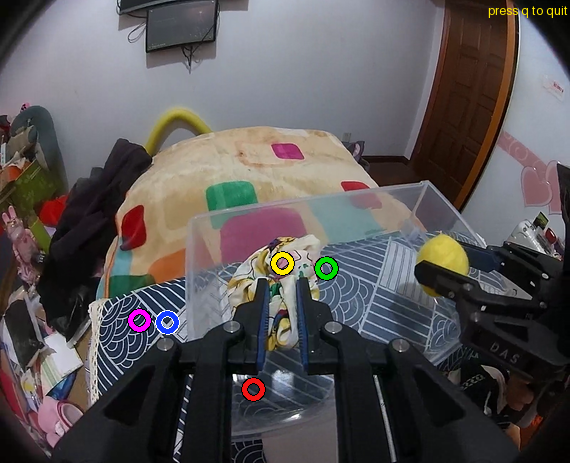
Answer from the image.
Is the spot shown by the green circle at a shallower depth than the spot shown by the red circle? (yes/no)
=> no
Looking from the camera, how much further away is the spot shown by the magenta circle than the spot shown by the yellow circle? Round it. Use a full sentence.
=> Compared with the spot shown by the yellow circle, the spot shown by the magenta circle is farther from the lens by 3 centimetres.
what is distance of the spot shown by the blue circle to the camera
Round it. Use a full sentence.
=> The camera is separated from the spot shown by the blue circle by 17 centimetres.
